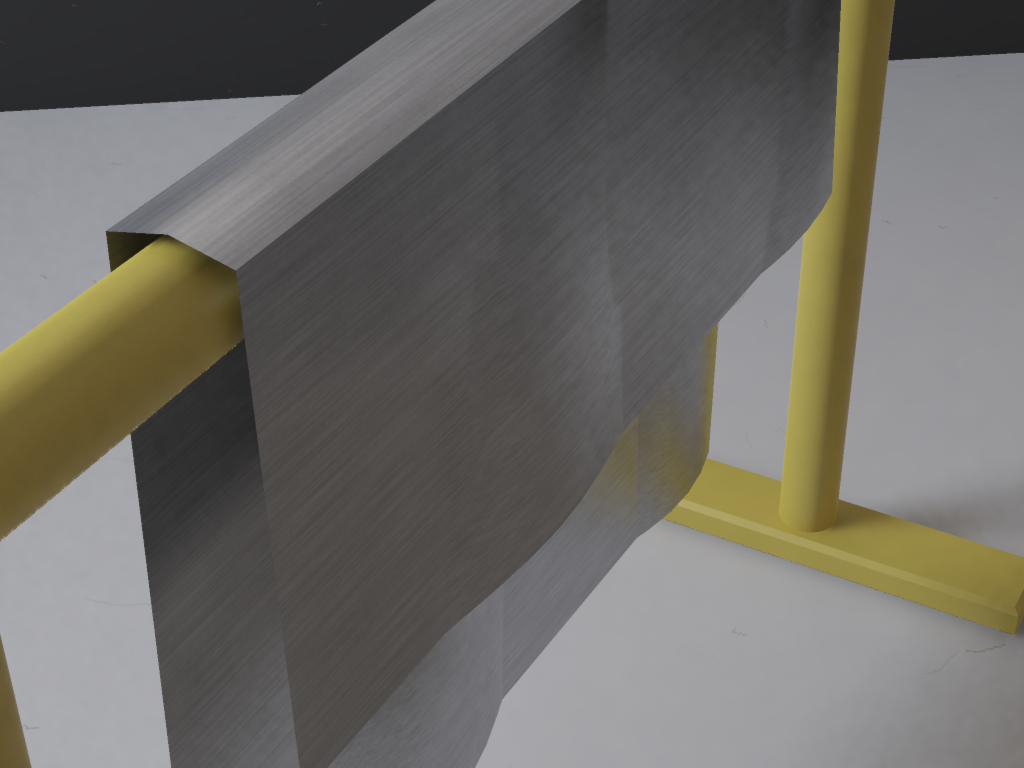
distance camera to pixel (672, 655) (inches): 24.0
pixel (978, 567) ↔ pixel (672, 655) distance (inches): 4.3
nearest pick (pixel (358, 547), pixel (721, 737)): pixel (358, 547)
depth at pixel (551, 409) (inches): 14.7
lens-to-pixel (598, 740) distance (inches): 22.8
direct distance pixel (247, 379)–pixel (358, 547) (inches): 1.4
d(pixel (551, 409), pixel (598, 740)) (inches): 9.1
